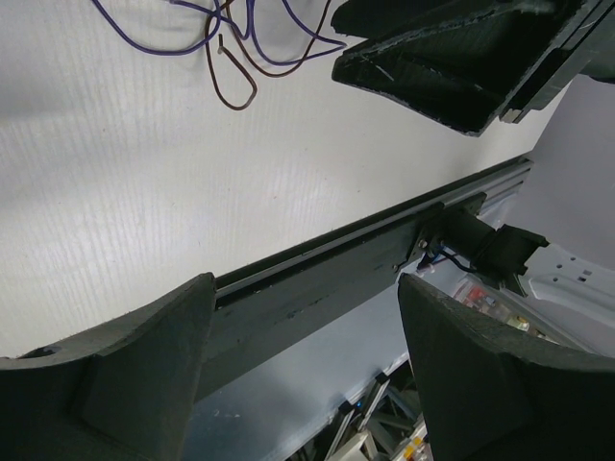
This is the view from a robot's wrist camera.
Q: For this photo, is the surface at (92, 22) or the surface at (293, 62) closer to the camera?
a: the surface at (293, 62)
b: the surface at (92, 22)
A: b
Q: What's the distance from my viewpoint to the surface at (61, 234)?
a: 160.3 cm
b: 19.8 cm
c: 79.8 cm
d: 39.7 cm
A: b
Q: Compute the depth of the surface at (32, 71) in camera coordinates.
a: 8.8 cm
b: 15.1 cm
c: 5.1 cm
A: b
